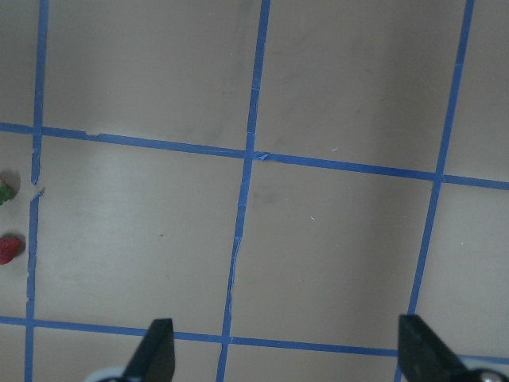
Input: How far does the hand have to reach forward to get level with the red strawberry seen at (11, 244)?
Output: About 26.0 centimeters.
Input: How far to the left or right of where the gripper is pointing is the red strawberry seen at (11, 244)?
Output: 29.7 centimeters to the left.
